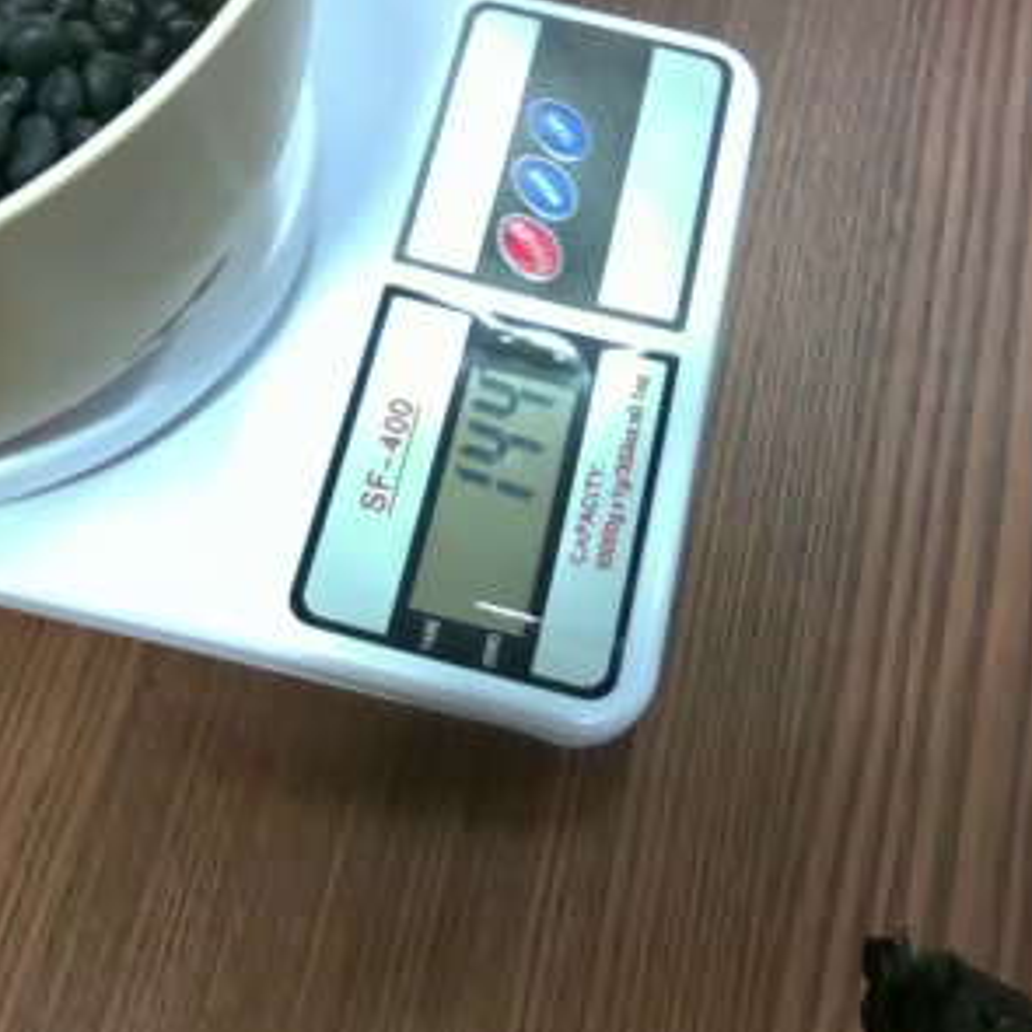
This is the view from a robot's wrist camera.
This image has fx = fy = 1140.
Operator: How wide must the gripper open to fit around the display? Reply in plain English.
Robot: My estimate is 2.0 cm.
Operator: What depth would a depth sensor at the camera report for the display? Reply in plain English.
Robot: It's about 20.5 cm away.
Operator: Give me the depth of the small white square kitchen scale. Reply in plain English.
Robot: I'd say 19.8 cm.
